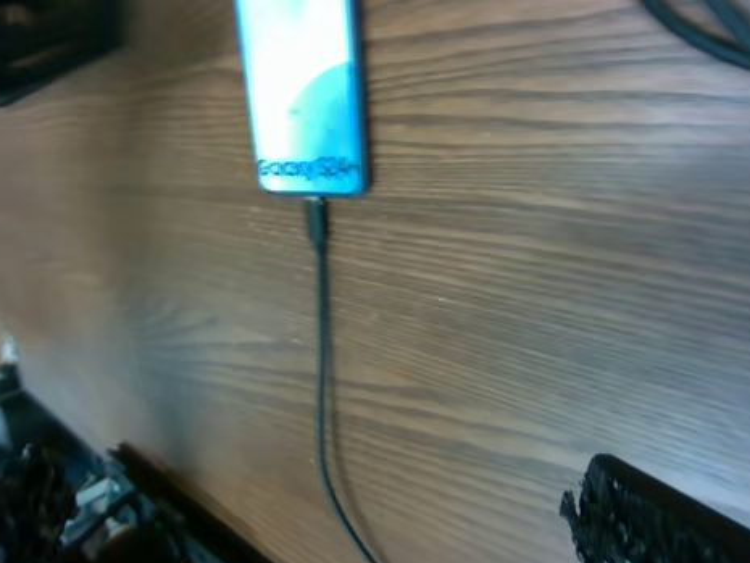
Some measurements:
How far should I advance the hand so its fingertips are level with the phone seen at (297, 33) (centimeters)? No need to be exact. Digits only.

19

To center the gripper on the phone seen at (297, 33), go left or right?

left

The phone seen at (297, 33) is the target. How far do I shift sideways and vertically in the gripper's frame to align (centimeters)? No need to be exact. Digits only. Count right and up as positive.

[-2, 8]

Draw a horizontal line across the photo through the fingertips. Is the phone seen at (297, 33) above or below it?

above

